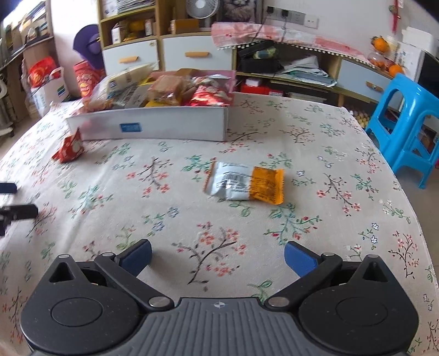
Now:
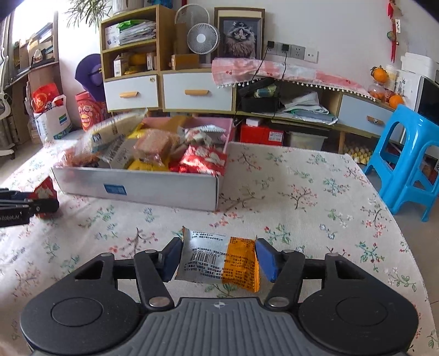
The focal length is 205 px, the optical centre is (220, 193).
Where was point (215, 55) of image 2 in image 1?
[214, 20]
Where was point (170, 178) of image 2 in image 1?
[183, 111]
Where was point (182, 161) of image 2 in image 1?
[193, 98]
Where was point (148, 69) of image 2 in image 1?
[147, 35]
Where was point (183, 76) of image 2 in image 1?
[183, 39]
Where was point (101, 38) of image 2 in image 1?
[98, 8]
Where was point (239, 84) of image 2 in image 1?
[238, 46]
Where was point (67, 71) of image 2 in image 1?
[63, 44]
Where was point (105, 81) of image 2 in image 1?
[104, 48]
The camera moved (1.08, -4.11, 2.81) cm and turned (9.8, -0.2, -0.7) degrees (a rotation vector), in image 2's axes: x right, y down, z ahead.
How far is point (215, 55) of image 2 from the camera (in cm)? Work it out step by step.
Same point in image 1: (214, 20)
Lens distortion: too large to triangulate
Estimated depth ≈ 97.9 cm
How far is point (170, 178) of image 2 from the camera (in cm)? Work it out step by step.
Same point in image 1: (183, 111)
Lens distortion: too large to triangulate
Estimated depth ≈ 20.3 cm
